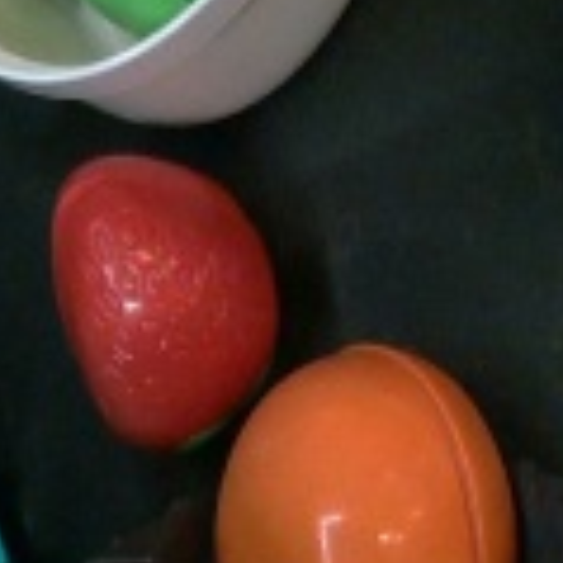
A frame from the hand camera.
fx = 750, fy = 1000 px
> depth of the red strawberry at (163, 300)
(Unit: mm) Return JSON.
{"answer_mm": 159}
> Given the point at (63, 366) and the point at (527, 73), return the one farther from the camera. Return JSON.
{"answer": "point at (63, 366)"}
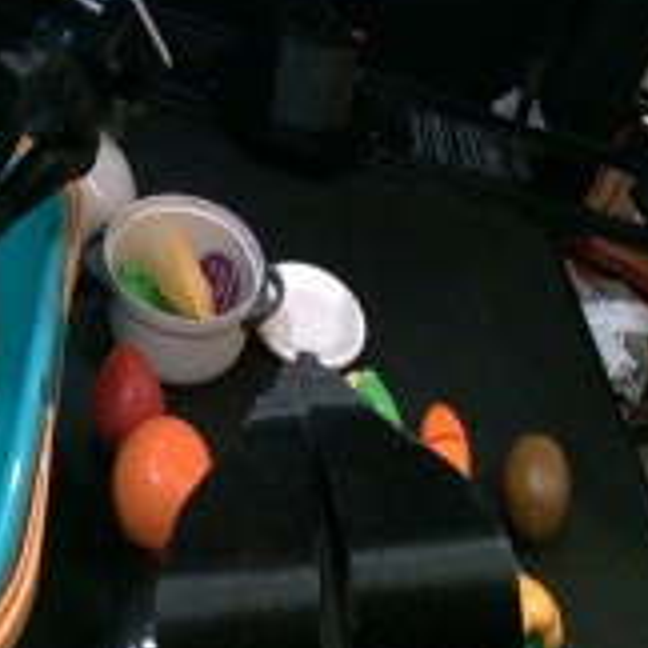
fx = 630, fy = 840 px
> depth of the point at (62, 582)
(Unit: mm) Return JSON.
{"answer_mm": 341}
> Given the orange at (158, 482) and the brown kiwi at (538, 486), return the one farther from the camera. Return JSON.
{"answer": "brown kiwi"}
